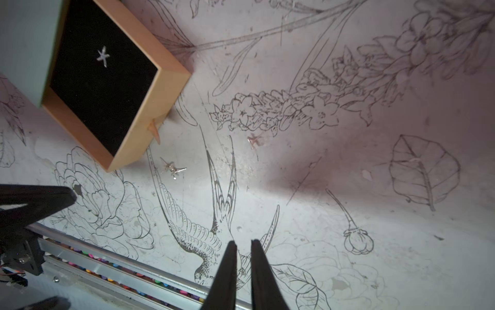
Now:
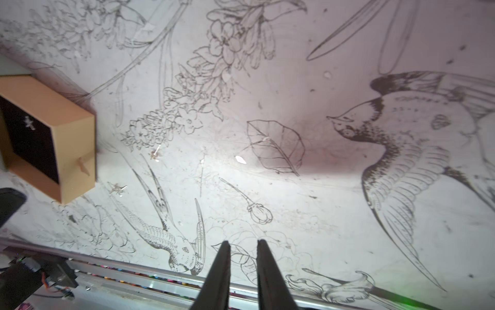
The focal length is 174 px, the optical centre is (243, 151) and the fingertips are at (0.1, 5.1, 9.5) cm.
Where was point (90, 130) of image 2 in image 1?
[179, 89]
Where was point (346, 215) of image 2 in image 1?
[469, 267]
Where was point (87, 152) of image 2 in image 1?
[161, 114]
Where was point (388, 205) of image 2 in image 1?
out of view
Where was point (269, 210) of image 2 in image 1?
[373, 240]
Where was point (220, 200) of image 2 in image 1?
[312, 214]
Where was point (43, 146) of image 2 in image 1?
[108, 90]
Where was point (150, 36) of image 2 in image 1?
[323, 4]
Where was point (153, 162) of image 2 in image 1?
[242, 150]
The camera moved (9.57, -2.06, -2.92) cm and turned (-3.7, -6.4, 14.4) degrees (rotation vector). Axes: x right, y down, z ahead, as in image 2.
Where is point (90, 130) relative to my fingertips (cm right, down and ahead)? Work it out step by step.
Same point in image 1: (179, 89)
Lens distortion: small
Without the rotation = (179, 89) rotated by (3.7, 6.4, -14.4) degrees = (185, 94)
Parallax in x = 185 - 90 = 95 px
Pixels from centre = 185 - 243 = -58 px
Depth = (focal length * move right - pixels from centre * move ahead) / parallax = (174 * 9.57 - (-58) * (-2.92)) / 95 = (1665.18 - 169.36) / 95 = 1495.82 / 95 = 15.7 cm
Right of the camera = (x - centre x) * depth / focal length = (90 - 243) * 15.7 / 174 = -13.8 cm
Down from the camera = (y - centre y) * depth / focal length = (130 - 151) * 15.7 / 174 = -1.9 cm
Offset = (right, down, depth) - fingertips = (-13.8, -1.9, 15.7) - (0.1, 5.1, 9.5) = (-13.9, -7.0, 6.2) cm
Would closing now pinch that exact spot? no
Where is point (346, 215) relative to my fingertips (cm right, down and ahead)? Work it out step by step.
Same point in image 1: (469, 267)
Lens distortion: small
Without the rotation = (469, 267) rotated by (3.7, 6.4, -14.4) degrees = (547, 201)
Parallax in x = 547 - 346 = 201 px
Pixels from centre = 547 - 243 = 304 px
Depth = (focal length * move right - pixels from centre * move ahead) / parallax = (174 * 9.57 - 304 * (-2.92)) / 201 = (1665.18 - (-887.68)) / 201 = 2552.86 / 201 = 12.7 cm
Right of the camera ~ 7.5 cm
Down from the camera ~ 4.3 cm
Offset = (right, down, depth) - fingertips = (7.5, 4.3, 12.7) - (0.1, 5.1, 9.5) = (7.4, -0.8, 3.2) cm
Would closing now pinch that exact spot? no
